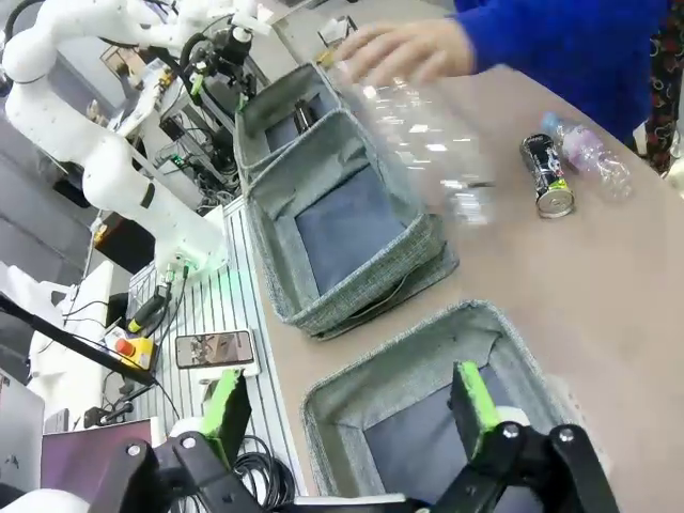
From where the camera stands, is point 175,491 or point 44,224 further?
point 44,224

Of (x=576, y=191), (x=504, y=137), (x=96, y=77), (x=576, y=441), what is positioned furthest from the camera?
(x=96, y=77)

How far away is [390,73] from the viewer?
0.335m

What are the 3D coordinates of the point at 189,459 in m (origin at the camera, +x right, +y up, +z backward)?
(-0.040, -0.050, -0.085)

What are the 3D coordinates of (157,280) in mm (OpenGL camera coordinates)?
(-504, -42, -968)

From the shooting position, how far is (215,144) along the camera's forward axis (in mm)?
2533

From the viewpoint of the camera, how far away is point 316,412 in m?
0.383

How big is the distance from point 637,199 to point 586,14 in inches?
9.45

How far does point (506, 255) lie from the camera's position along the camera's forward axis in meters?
0.445

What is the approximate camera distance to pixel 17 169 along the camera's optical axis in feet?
8.894

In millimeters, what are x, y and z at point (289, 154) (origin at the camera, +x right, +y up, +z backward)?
(-86, 180, -603)

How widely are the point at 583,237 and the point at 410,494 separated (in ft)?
1.165

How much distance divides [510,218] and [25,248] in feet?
12.398

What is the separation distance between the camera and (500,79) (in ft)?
2.001

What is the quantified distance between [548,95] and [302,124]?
45.9cm

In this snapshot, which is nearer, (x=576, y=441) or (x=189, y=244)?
(x=576, y=441)

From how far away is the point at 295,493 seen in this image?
53.5 cm

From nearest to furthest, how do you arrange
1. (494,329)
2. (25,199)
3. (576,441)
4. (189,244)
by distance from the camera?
(576,441) → (494,329) → (189,244) → (25,199)

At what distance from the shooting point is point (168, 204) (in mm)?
846

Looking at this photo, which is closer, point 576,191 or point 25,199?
point 576,191

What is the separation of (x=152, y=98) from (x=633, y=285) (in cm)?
243.3

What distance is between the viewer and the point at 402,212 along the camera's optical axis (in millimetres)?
499

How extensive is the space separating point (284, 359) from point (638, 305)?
0.457 metres
